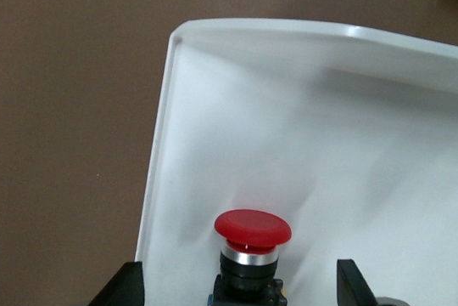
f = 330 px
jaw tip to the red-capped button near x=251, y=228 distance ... 2.5 cm
